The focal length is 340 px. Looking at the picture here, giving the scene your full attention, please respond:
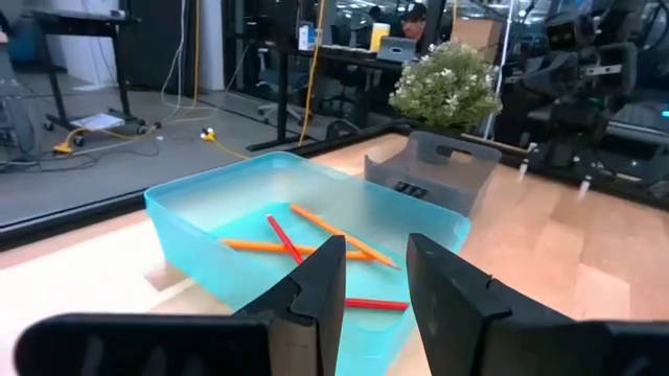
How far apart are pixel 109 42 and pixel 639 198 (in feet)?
15.545

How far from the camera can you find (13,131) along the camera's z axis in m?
2.484

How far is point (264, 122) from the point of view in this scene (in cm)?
394.0

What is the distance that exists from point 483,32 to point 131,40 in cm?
438.6

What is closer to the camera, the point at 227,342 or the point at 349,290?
the point at 227,342

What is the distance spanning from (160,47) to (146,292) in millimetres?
4749

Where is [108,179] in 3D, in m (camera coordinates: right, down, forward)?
(-1.601, -0.083, 2.338)

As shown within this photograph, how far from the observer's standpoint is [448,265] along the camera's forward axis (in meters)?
0.079

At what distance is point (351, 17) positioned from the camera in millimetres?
2395

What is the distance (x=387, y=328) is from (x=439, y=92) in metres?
0.422

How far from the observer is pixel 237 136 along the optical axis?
3.478m

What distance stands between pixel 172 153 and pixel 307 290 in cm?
317.5

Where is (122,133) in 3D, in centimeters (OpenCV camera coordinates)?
(-199.6, -53.8, 311.6)

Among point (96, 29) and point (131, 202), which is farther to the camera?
point (96, 29)

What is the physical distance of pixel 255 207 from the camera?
421 mm

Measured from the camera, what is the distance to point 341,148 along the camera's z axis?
0.677m

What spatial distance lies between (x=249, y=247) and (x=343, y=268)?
27.9 cm

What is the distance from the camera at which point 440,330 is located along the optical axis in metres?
0.076

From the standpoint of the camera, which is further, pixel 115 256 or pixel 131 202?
pixel 131 202

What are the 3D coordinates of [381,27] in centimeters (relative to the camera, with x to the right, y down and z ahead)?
(24.5, -92.4, 190.1)

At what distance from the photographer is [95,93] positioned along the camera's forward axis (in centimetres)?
388.4

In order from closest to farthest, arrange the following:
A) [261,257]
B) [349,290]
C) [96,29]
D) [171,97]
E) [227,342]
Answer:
[227,342] → [349,290] → [261,257] → [96,29] → [171,97]

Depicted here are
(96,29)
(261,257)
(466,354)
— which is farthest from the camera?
(96,29)
